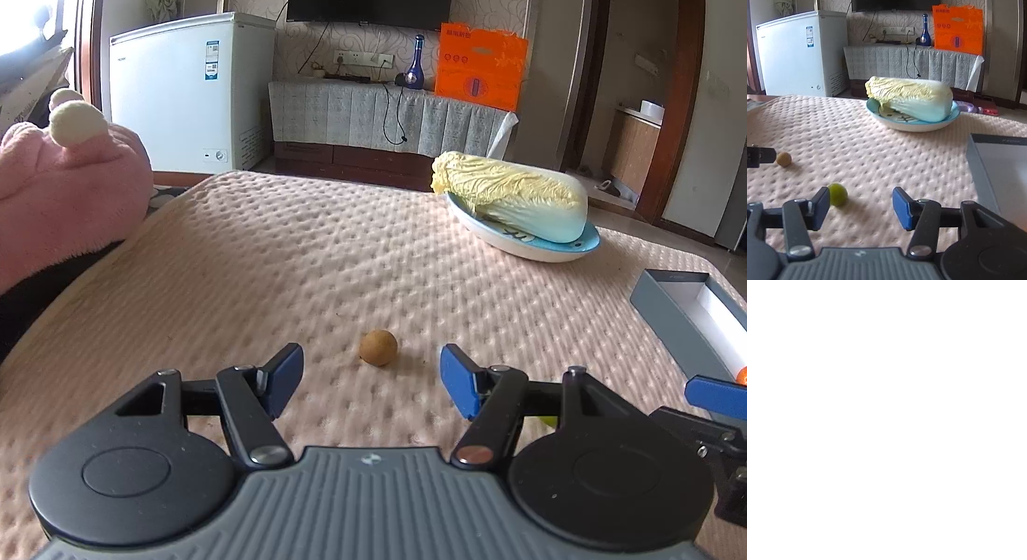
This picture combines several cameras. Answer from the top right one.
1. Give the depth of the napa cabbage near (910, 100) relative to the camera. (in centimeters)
approximately 39.8 cm
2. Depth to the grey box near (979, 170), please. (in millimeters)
approximately 244 mm
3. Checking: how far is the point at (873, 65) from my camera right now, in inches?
approximately 69.2 in
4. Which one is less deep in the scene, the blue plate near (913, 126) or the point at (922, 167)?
the point at (922, 167)
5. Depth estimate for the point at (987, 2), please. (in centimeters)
approximately 146.0 cm
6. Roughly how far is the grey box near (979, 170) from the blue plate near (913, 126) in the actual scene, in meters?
approximately 0.148 m
